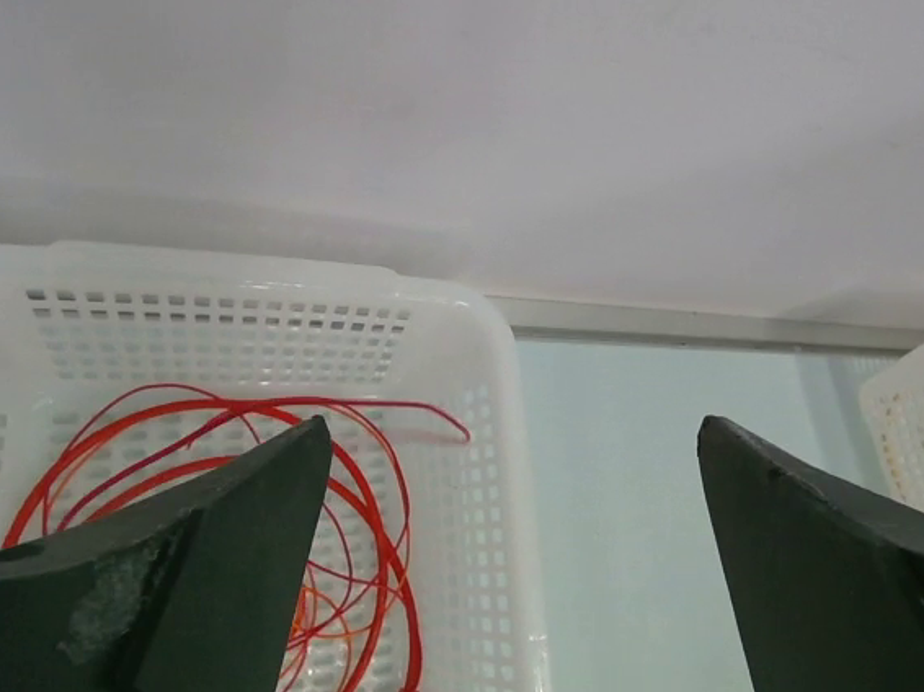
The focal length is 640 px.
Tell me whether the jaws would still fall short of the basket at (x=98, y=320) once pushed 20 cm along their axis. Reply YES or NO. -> NO
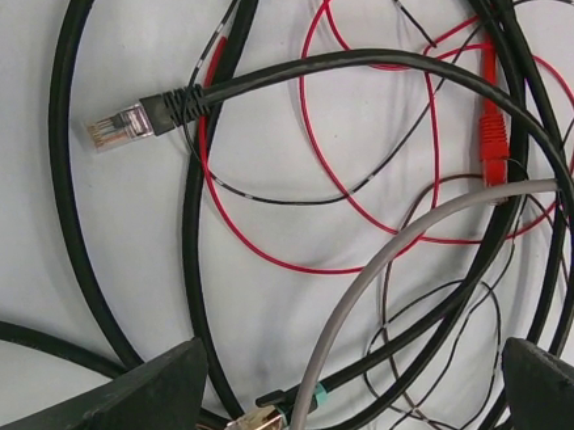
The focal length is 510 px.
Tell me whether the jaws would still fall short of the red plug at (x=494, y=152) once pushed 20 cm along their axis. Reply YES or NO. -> NO
